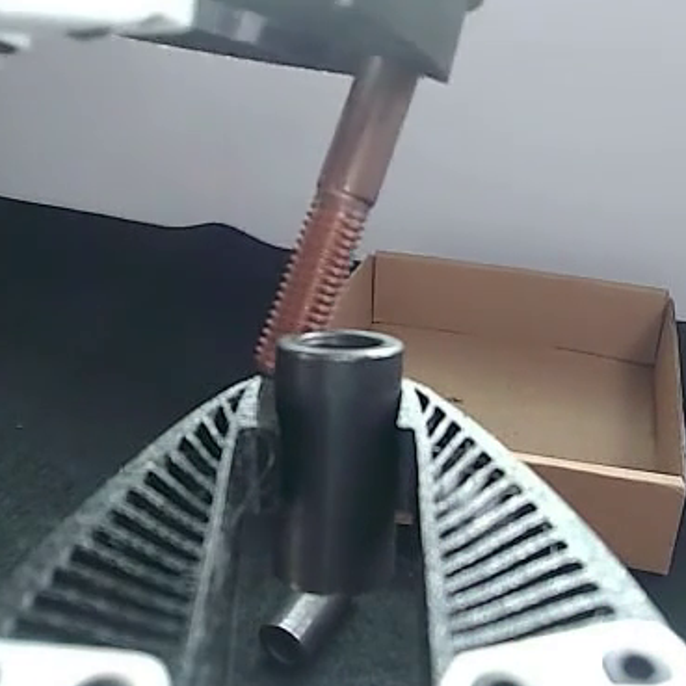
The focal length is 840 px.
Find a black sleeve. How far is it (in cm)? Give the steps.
Location: (333, 476)
Endpoints: (279, 462), (398, 462)
Apparent span = 398 - 279 = 119 px
Actual span ~ 1.7 cm
Depth = focal length * actual span / apparent span = 840 * 1.7 / 119 = 12.0 cm
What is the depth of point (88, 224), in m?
0.598
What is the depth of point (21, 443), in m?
0.371
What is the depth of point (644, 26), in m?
0.421
